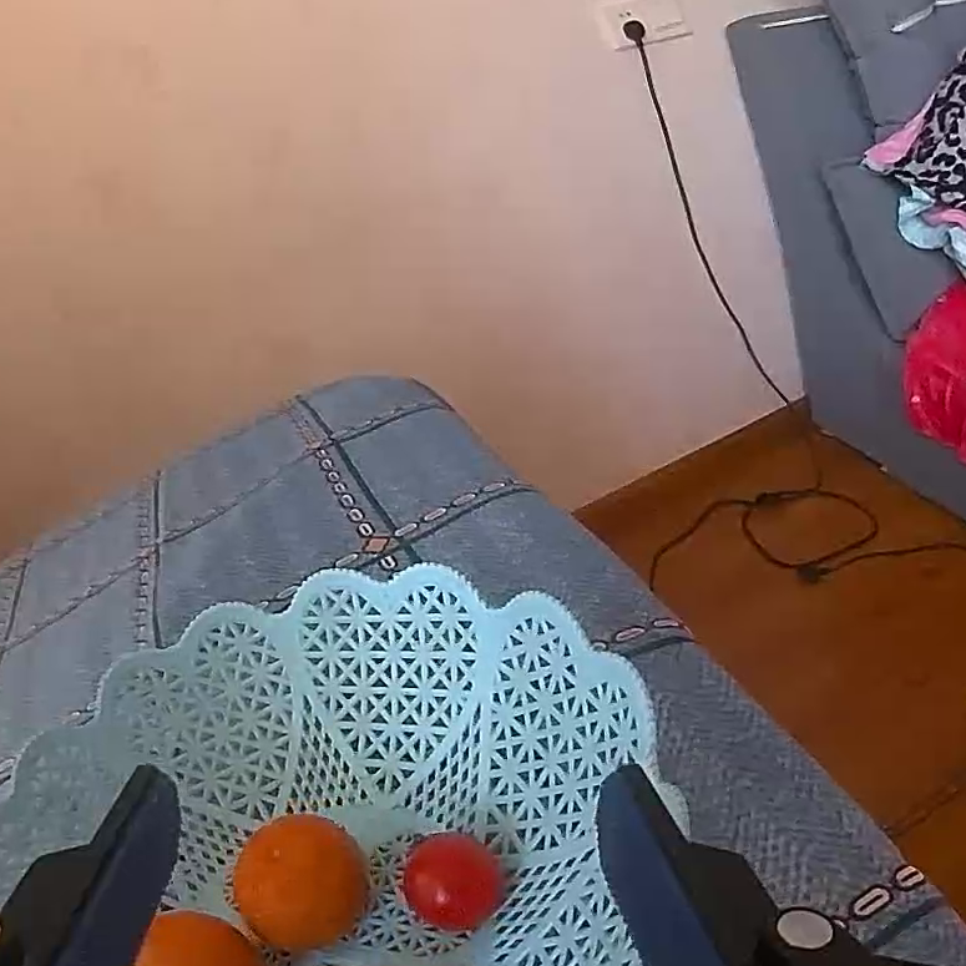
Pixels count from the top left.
Q: Which edge should a side-to-side scan start from, left or right, if the red fruit seen at (x=455, y=885) is meant to come after the small orange fruit seen at (x=303, y=873)?
(A) right
(B) left
A: (B)
Q: After the small orange fruit seen at (x=303, y=873) and the red fruit seen at (x=455, y=885) trade places, the small orange fruit seen at (x=303, y=873) ends up on which side of where it started in the image, left or right?
(A) left
(B) right
A: (B)
